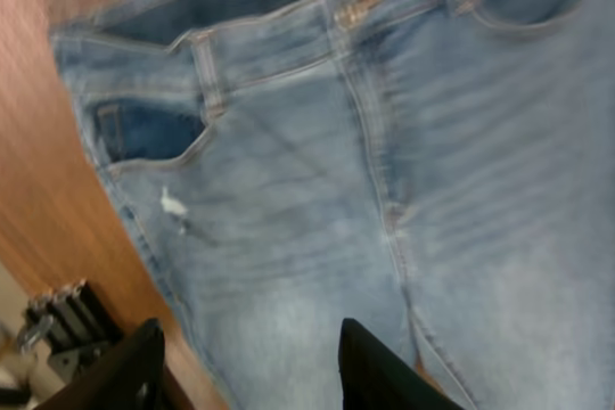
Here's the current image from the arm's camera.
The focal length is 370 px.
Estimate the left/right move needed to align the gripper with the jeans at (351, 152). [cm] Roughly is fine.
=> Roughly 8 centimetres to the right for the jeans at (351, 152).
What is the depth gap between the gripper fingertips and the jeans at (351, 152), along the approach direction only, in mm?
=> It's 216 millimetres.
